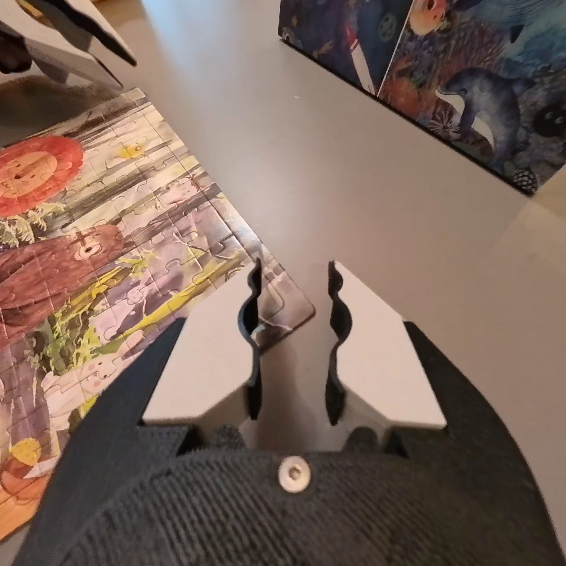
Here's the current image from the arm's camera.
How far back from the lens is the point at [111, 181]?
about 234 mm
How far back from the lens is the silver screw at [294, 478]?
about 53 mm
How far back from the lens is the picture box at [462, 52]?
about 182 mm
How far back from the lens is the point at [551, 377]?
about 136 mm
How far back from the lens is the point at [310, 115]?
about 245 mm
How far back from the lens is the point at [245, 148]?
about 235 mm
